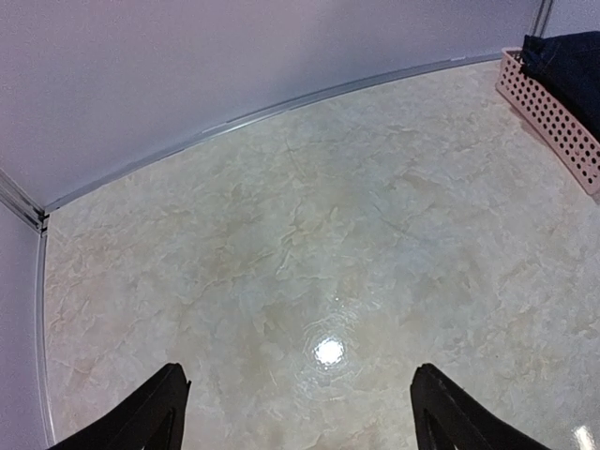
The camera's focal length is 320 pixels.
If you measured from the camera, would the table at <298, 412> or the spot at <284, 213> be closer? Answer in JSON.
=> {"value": "table at <298, 412>"}
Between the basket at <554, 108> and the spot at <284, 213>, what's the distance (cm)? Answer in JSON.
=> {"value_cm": 45.8}
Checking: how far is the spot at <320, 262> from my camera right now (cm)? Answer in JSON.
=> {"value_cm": 35.0}
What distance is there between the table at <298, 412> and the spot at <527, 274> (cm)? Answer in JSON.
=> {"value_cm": 30.1}
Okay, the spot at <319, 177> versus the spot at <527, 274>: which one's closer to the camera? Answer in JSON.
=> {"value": "spot at <527, 274>"}
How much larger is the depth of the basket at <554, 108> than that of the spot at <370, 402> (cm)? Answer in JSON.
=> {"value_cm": 10.7}
